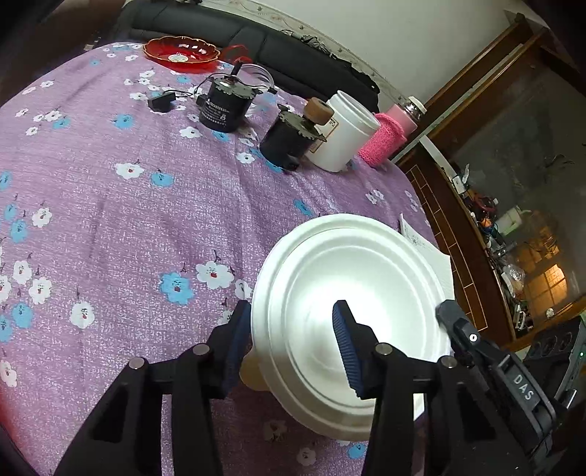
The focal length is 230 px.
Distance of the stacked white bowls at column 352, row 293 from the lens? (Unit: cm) 16.5cm
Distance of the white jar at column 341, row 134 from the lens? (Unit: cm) 27.4cm
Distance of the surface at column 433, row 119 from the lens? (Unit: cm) 117.3cm
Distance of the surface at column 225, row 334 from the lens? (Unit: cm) 8.8cm
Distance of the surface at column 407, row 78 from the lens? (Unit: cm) 117.2cm
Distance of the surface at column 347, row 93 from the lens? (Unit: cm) 112.7cm
